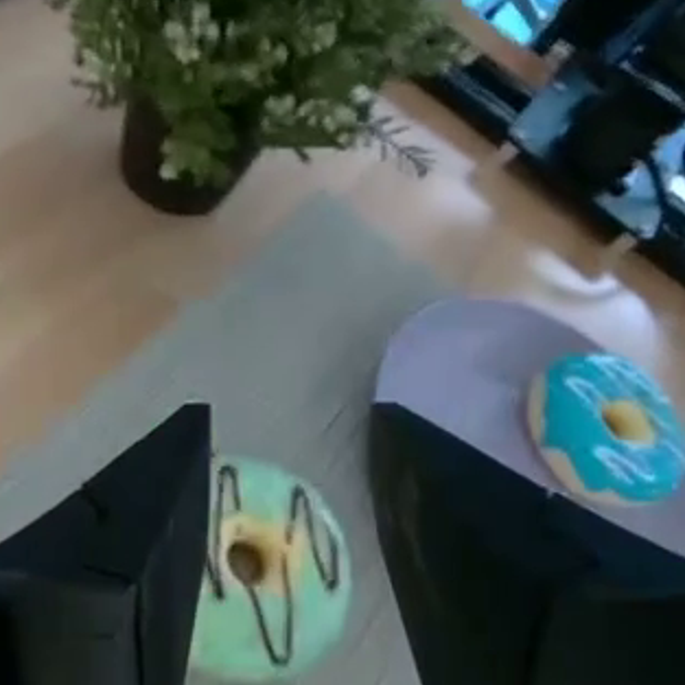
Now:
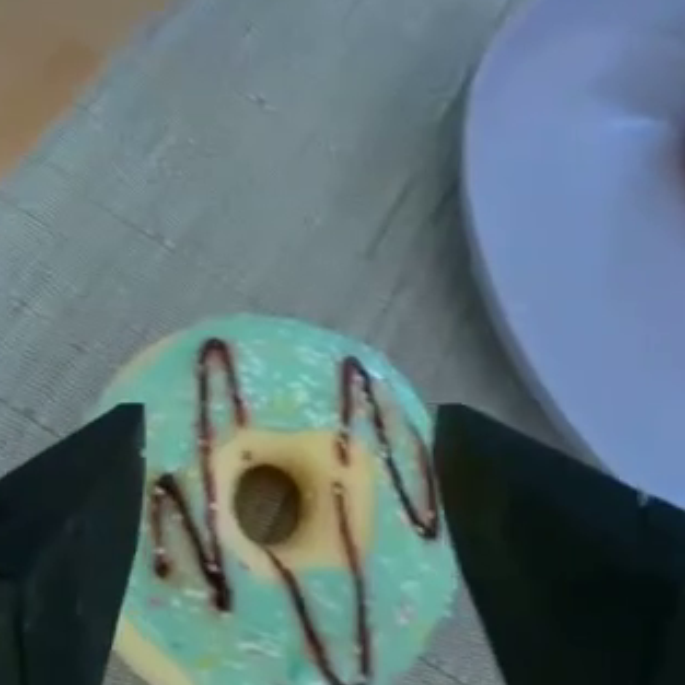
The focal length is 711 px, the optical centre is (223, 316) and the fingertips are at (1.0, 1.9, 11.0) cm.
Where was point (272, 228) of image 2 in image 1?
[263, 414]
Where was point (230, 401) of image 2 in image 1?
[233, 498]
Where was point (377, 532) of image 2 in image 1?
[302, 581]
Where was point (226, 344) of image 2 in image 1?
[234, 469]
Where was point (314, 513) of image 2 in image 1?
[270, 568]
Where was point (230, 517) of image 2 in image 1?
[226, 565]
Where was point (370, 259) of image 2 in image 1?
[319, 440]
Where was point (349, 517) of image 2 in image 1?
[288, 571]
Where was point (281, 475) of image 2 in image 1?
[254, 550]
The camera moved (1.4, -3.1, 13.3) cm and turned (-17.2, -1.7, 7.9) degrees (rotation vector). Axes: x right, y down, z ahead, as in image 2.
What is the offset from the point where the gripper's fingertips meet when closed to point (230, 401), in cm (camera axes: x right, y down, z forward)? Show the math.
Same point in image 1: (233, 498)
Lens distortion: small
Without the rotation = (233, 498) rotated by (17.2, 1.7, -7.9) degrees = (263, 277)
Shift in y = 277 - 401 = -124 px
Pixels from centre = 277 - 316 = -39 px
Depth = (focal length × move down - pixels from centre × move ahead) / shift = (711 × (-3.1) - (-39) × 13.3) / (-124) = (-2204.1 - (-518.7)) / (-124) = -1685.4 / (-124) = 13.6 cm
Right of the camera = (x - centre x) × depth / focal length = (230 - 223) × 13.6 / 711 = 0.1 cm
Down from the camera = (y - centre y) × depth / focal length = (401 - 316) × 13.6 / 711 = 1.6 cm
Offset = (right, down, depth) - fingertips = (0.1, 1.6, 13.6) - (1.0, 1.9, 11.0) = (-0.9, -0.3, 2.6) cm
Between the fingers? no
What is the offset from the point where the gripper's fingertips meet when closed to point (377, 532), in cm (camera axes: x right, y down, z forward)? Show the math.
Same point in image 1: (302, 581)
Lens distortion: small
Without the rotation = (302, 581) rotated by (17.2, 1.7, -7.9) degrees = (338, 344)
Shift in y = 344 - 532 = -188 px
Pixels from centre = 344 - 316 = 28 px
Depth = (focal length × move down - pixels from centre × move ahead) / shift = (711 × (-3.1) - 28 × 13.3) / (-188) = (-2204.1 - 372.4) / (-188) = -2576.5 / (-188) = 13.7 cm
Right of the camera = (x - centre x) × depth / focal length = (377 - 223) × 13.7 / 711 = 3.0 cm
Down from the camera = (y - centre y) × depth / focal length = (532 - 316) × 13.7 / 711 = 4.2 cm
Offset = (right, down, depth) - fingertips = (3.0, 4.2, 13.7) - (1.0, 1.9, 11.0) = (2.0, 2.3, 2.7) cm
Between the fingers? no
